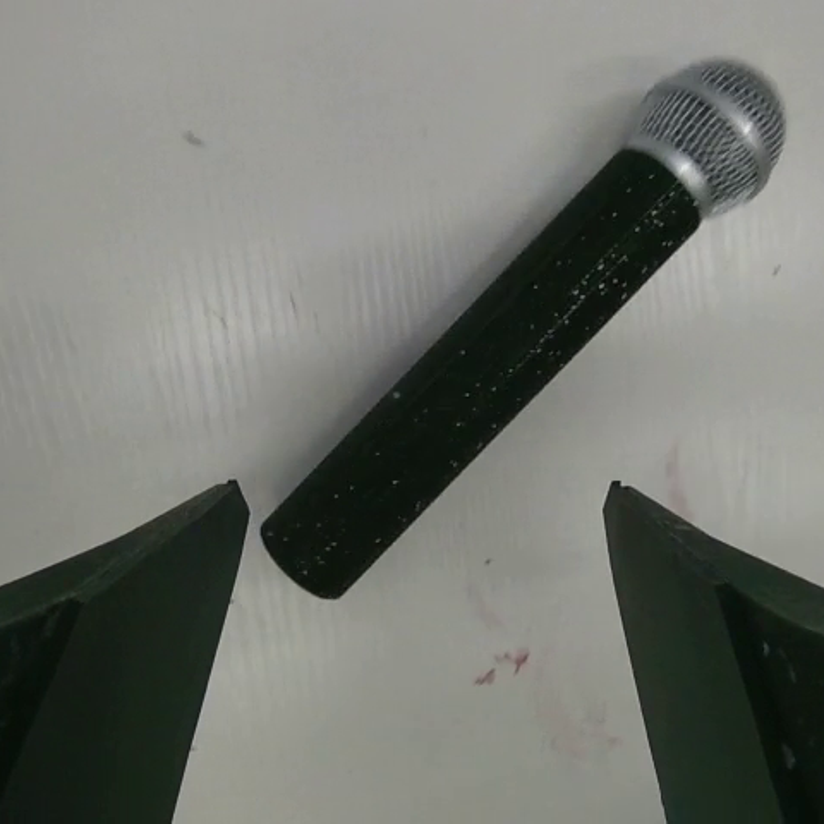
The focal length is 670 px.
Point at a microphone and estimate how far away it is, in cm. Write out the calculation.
Location: (706, 145)
Edges: (279, 566), (766, 79)
Span in the image = sqrt((766 - 279)^2 + (566 - 79)^2) = 689 px
Physical span: about 23.4 cm
Distance from the camera = focal length * physical span / span in the image = 670 * 23.4 / 689 = 22.8 cm
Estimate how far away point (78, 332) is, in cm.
23.7
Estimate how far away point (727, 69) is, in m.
0.226
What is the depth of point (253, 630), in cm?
26.3
